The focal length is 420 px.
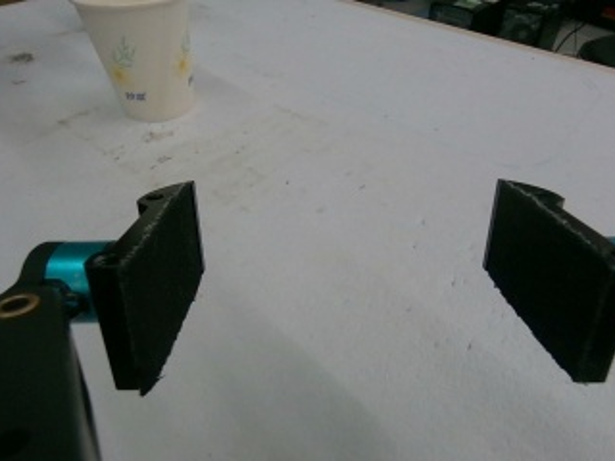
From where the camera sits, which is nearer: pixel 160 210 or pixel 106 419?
pixel 160 210

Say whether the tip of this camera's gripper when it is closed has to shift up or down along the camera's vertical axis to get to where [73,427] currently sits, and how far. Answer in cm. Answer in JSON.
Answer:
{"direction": "down", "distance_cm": 1.6}

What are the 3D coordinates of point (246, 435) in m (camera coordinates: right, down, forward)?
(-0.021, 0.072, 0.147)

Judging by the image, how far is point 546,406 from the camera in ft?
0.50

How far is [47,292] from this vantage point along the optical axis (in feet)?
0.24

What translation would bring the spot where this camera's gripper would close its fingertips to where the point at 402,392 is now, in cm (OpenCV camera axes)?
(2.6, 5.5, 4.5)

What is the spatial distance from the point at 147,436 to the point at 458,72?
35.6 cm

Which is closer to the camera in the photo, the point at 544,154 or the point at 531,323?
the point at 531,323

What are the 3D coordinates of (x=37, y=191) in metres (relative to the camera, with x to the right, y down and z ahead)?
(-0.158, -0.023, 0.245)

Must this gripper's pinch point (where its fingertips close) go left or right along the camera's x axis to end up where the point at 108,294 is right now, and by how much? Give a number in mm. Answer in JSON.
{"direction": "left", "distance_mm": 45}

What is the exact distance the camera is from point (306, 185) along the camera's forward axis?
248 millimetres

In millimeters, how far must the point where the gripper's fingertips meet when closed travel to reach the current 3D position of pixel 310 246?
100

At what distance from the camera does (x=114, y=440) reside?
146 mm

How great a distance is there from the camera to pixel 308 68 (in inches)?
14.45

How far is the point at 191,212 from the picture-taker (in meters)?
0.12

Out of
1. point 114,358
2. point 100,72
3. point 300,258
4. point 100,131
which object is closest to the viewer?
point 114,358

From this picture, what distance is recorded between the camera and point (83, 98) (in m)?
0.33

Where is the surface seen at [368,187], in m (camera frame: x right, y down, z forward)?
(0.036, -0.026, 0.247)

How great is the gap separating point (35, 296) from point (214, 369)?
104 millimetres

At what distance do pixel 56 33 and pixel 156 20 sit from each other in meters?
0.26

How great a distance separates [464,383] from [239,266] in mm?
111

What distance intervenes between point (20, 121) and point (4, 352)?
309 millimetres

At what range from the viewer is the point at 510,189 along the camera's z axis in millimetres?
103

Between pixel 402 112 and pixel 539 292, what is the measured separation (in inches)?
9.56

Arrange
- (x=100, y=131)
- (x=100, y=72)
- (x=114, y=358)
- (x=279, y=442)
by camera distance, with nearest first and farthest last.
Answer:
1. (x=114, y=358)
2. (x=279, y=442)
3. (x=100, y=131)
4. (x=100, y=72)

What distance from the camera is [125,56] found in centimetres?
26.5

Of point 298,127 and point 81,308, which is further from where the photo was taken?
point 298,127
